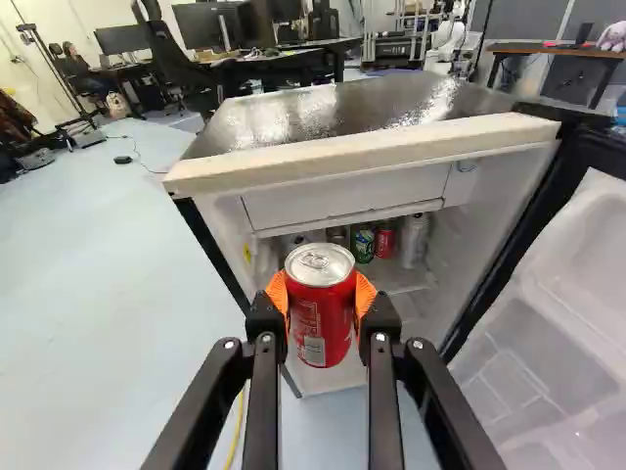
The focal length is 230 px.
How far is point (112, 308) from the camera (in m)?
1.095
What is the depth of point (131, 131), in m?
3.485
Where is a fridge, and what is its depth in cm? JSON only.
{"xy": [514, 289], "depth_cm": 31.1}
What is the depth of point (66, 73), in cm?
373.2
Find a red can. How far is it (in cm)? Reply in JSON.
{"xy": [320, 279], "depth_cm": 16.6}
